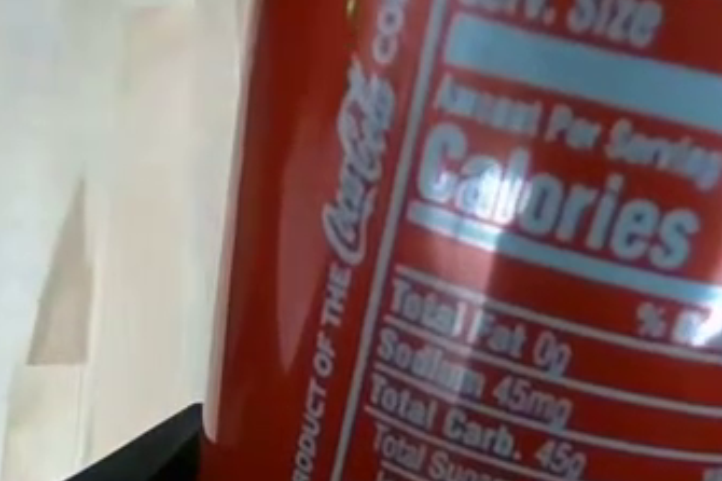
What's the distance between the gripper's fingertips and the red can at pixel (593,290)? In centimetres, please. 6.1 centimetres
